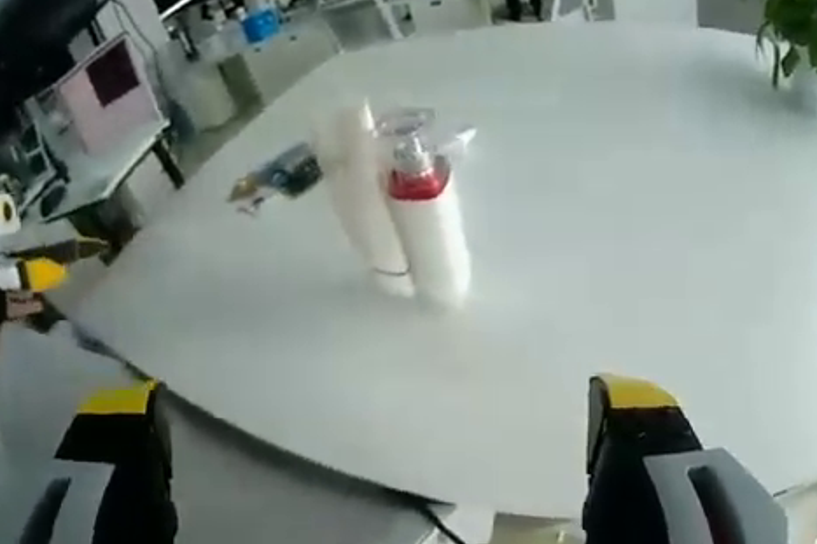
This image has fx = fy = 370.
How about the bottle at (x=422, y=196), does it exceed 2.1 centimetres across?
(A) Yes
(B) No
(A) Yes
I'd like the distance from the camera to the bottle at (x=422, y=196).
(A) 16.4 centimetres
(B) 34.2 centimetres
(C) 23.7 centimetres
(C) 23.7 centimetres
